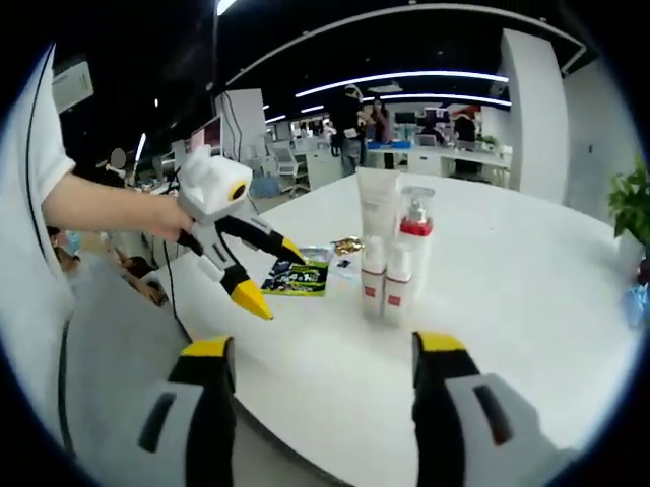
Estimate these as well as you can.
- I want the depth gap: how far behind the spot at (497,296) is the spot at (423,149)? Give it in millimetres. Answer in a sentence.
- Along the optical axis, the spot at (423,149) is offset behind the spot at (497,296) by 2179 millimetres.
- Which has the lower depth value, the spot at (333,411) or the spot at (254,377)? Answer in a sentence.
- Between the spot at (254,377) and the spot at (333,411), the nearer to the camera turns out to be the spot at (333,411).
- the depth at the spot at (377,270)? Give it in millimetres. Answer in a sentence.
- The camera is separated from the spot at (377,270) by 231 millimetres.
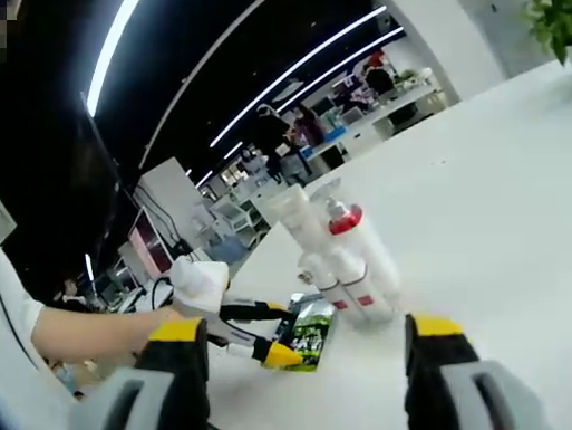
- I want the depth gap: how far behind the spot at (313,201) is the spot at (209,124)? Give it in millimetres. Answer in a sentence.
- Along the optical axis, the spot at (209,124) is offset behind the spot at (313,201) by 4211 millimetres.
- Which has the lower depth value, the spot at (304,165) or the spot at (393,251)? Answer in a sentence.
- Between the spot at (393,251) and the spot at (304,165), the nearer to the camera turns out to be the spot at (393,251).
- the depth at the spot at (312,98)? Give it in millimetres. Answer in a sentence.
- The camera is separated from the spot at (312,98) by 5057 millimetres.
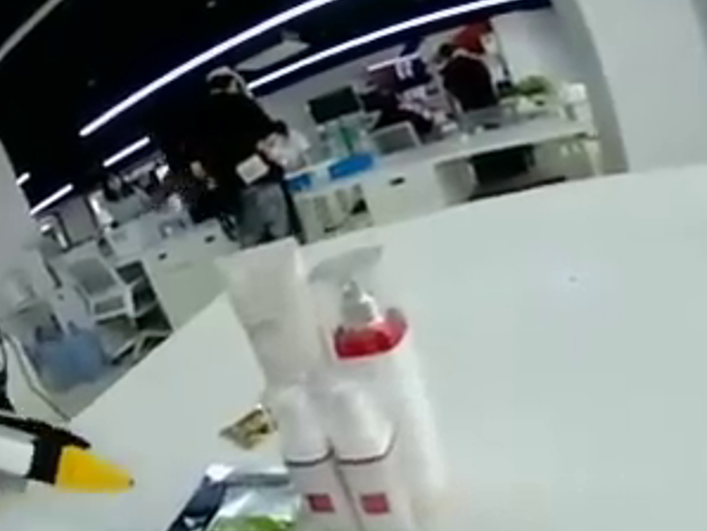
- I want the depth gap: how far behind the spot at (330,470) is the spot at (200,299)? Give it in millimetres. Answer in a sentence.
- Along the optical axis, the spot at (200,299) is offset behind the spot at (330,470) by 2707 millimetres.
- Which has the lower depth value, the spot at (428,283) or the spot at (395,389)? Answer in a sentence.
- Between the spot at (395,389) and the spot at (428,283), the nearer to the camera turns out to be the spot at (395,389).
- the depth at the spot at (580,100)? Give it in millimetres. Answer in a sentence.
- The camera is separated from the spot at (580,100) by 4353 millimetres.
